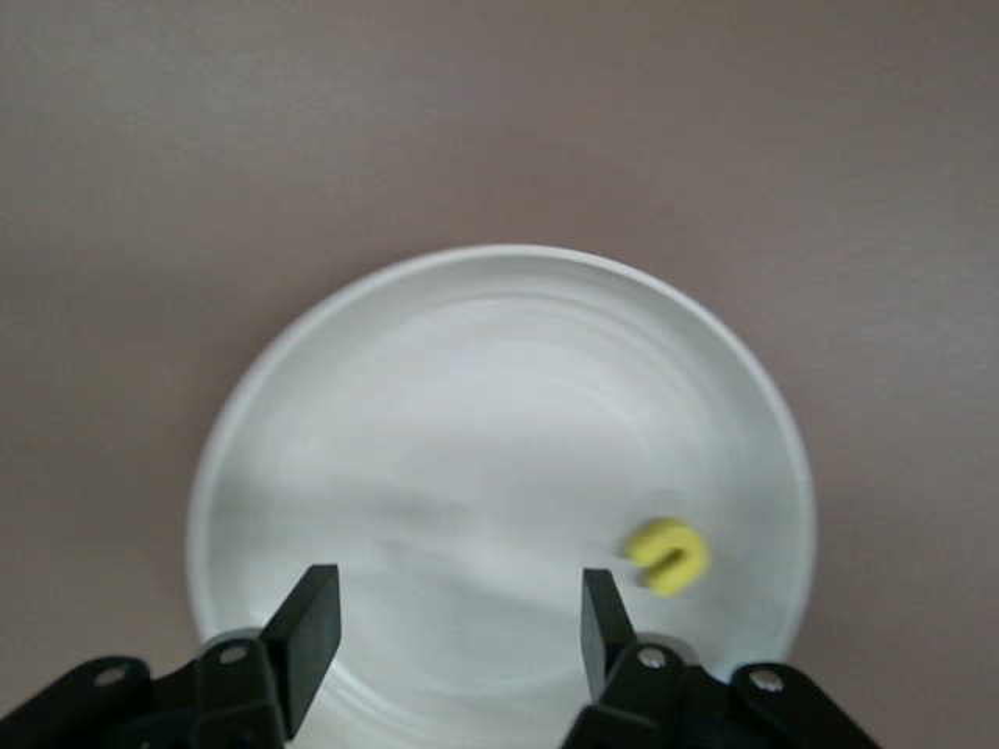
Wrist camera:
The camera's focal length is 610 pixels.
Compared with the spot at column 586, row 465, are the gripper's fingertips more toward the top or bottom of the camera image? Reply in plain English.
The gripper's fingertips are closer to the bottom edge than the spot at column 586, row 465.

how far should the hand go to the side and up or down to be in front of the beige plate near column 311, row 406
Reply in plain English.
The in-plane displacement between the gripper axis and the beige plate amounts to 5.1 centimetres left and 4.6 centimetres up.

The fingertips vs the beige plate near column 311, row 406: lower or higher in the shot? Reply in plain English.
In the shot, the fingertips appear lower than the beige plate near column 311, row 406.

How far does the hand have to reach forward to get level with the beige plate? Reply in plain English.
The forward offset of the beige plate from the gripper's fingertips along the tool axis is 3.8 centimetres.

